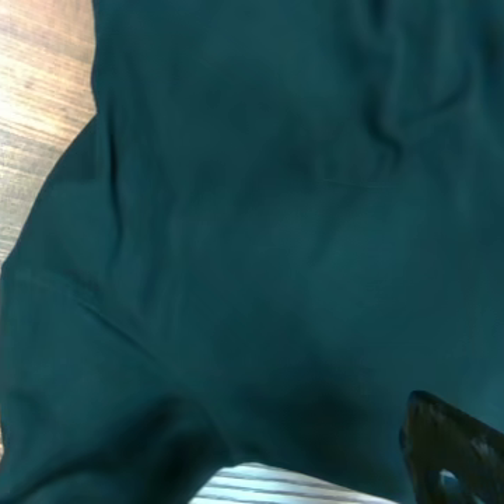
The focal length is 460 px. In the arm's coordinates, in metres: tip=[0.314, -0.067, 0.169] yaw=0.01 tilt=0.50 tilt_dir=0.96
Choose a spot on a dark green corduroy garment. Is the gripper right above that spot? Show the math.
Dark green corduroy garment: at (331, 233)
Spot straight below the gripper: (95, 292)
Error right in the picture: about 0.161 m
Error up in the picture: about 0.035 m
Picture right, in the arm's axes = (cos(yaw), sin(yaw)) = (cos(0.01), sin(0.01)) = (1.000, 0.010)
Picture up, in the arm's axes = (-sin(yaw), cos(yaw)) = (-0.010, 1.000)
Move = error right * picture right + error up * picture up = 0.161 * (1.000, 0.010) + 0.035 * (-0.010, 1.000) = (0.161, 0.037) m
Target = tip + move = (0.314, -0.067) + (0.161, 0.037) = (0.475, -0.030) m
Length of the move = sqrt(0.161^2 + 0.037^2) = 0.165 m
Lined up (within 0.02 m)? 0.165 >= 0.02, so no
